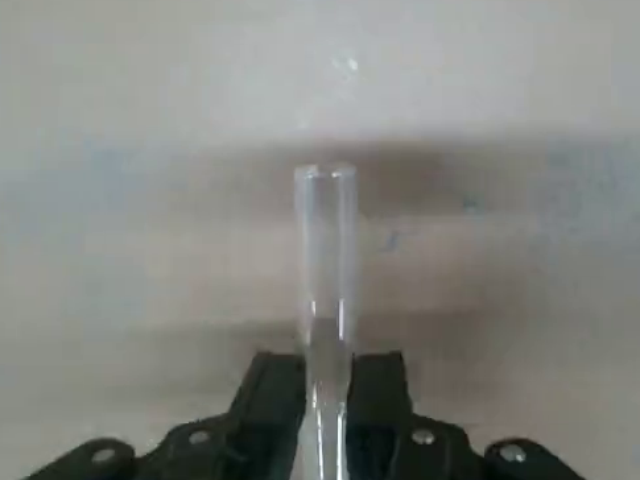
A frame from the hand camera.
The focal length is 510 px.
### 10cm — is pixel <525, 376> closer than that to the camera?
no

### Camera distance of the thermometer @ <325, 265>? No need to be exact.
I'd estimate 21cm.

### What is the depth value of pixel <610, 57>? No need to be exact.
It's roughly 18cm from the lens.

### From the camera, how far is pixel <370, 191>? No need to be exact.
Depth: 20cm.

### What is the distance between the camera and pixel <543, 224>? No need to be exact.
It's about 19cm away.

